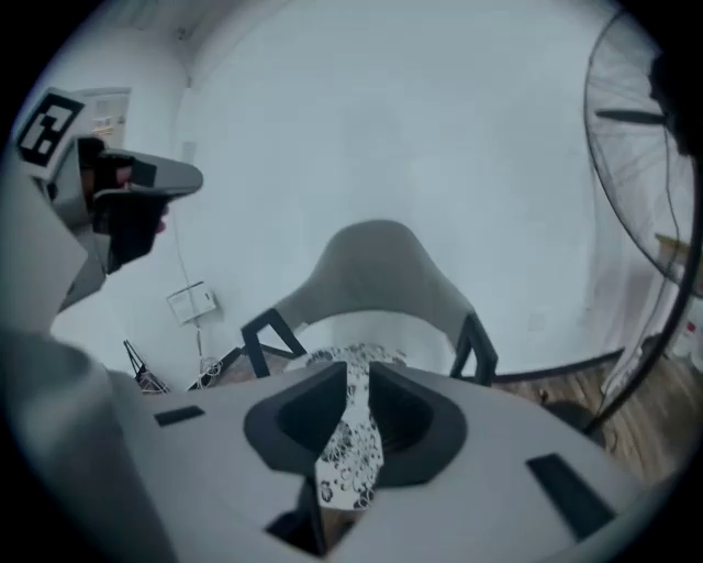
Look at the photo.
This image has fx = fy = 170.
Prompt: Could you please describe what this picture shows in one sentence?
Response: A fisheye view from a gripper shows a white item with a dark floral pattern between its jaws, a grey chair behind it against a pale wall, another gripper-like device with a black-and-white marker on the left, and part of a large round wire-framed object on the right.

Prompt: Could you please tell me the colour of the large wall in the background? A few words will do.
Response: White or pale bluish-white

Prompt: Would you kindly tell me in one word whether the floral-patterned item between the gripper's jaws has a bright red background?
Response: No, white.

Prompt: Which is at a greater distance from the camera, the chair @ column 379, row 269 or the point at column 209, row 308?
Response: the point at column 209, row 308

